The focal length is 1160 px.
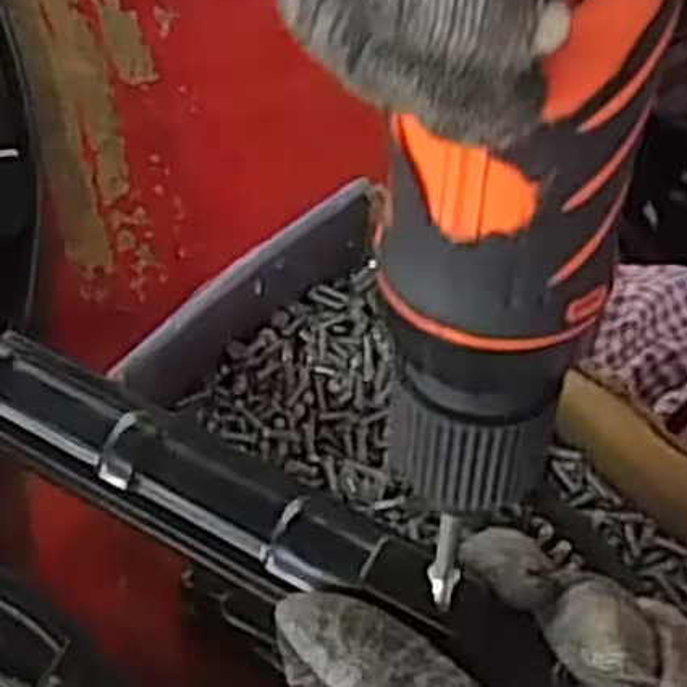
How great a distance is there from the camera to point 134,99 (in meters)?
0.478

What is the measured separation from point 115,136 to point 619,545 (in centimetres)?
24.5

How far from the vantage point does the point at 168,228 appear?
451mm

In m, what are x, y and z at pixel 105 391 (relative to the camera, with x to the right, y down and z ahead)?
(-0.067, 0.014, 0.320)

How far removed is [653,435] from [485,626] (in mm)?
124

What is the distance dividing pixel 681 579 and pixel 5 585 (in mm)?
217

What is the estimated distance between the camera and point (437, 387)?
22.7cm

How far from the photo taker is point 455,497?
0.241 meters

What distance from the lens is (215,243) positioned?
0.452m

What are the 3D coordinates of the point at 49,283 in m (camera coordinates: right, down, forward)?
(-0.113, -0.023, 0.434)

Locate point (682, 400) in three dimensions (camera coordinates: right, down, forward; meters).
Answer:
(0.144, 0.023, 0.535)

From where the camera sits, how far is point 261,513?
0.301 metres

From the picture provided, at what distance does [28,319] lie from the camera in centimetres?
42.0

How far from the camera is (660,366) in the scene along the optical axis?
1.805 feet

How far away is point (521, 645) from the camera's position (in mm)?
283

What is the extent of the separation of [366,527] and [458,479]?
0.065 m
